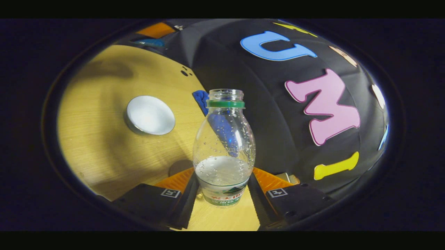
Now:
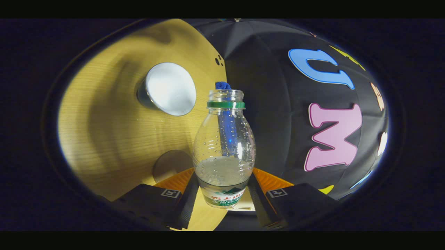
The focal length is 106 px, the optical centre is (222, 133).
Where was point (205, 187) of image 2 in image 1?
moved
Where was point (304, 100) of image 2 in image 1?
[277, 81]
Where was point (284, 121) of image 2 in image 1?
[270, 105]
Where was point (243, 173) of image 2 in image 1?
moved
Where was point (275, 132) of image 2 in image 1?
[266, 118]
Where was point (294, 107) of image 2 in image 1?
[273, 89]
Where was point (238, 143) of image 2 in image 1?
moved
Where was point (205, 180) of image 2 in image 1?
moved
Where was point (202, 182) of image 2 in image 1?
moved
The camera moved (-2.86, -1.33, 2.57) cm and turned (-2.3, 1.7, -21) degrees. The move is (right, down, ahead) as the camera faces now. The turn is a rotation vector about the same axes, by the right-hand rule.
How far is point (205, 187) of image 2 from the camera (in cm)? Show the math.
Match in image 1: it moved, so can't triangulate
Depth ≈ 10.5 cm
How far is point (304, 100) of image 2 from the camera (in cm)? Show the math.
Match in image 1: (277, 81)
Lens distortion: too large to triangulate
Depth ≈ 31.7 cm
